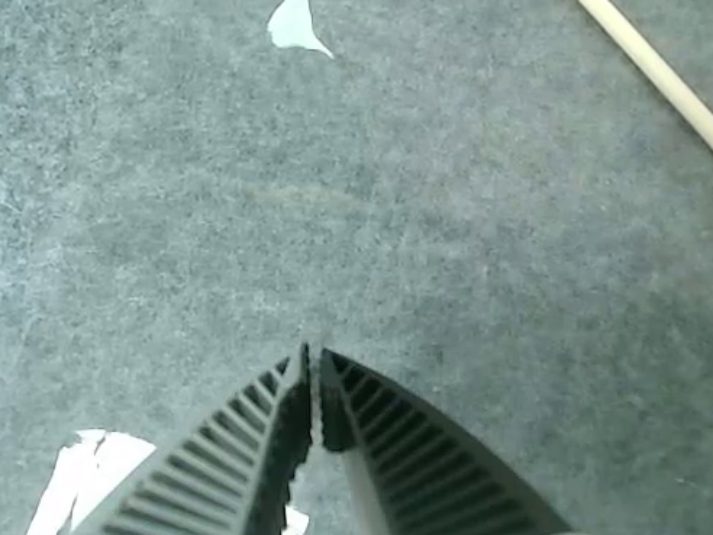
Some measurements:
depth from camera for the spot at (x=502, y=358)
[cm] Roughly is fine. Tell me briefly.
Seen from the camera, the spot at (x=502, y=358) lies at a depth of 18 centimeters.

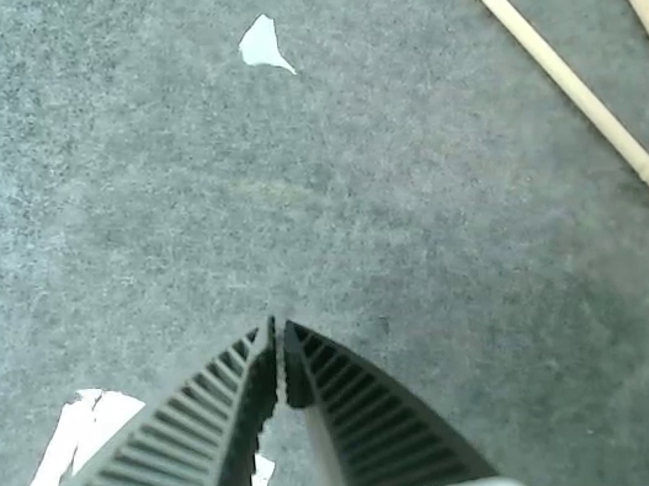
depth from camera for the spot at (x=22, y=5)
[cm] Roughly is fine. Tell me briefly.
Seen from the camera, the spot at (x=22, y=5) lies at a depth of 21 centimeters.

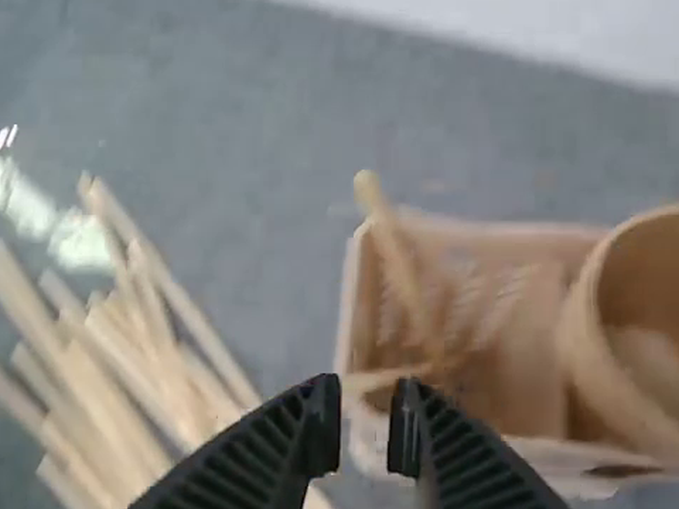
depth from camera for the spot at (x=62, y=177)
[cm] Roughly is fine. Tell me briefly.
Seen from the camera, the spot at (x=62, y=177) lies at a depth of 43 centimeters.

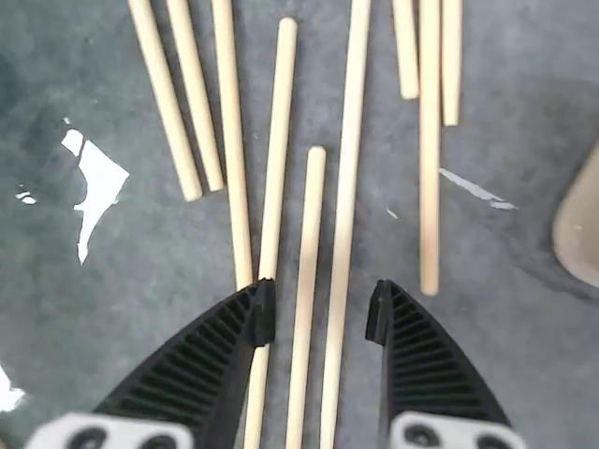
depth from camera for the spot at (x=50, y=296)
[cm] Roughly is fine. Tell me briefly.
Seen from the camera, the spot at (x=50, y=296) lies at a depth of 15 centimeters.

